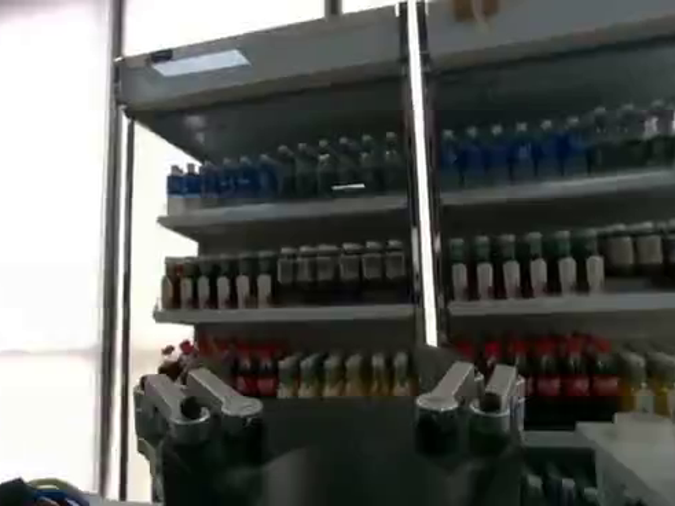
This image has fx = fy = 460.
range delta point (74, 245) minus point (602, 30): 1.13 meters
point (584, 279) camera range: 1.33 meters
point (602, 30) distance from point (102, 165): 2.29 meters
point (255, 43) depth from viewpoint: 1.42 meters
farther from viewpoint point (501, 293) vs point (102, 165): point (102, 165)
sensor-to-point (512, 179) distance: 1.45 meters
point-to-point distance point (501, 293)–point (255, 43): 1.08 meters
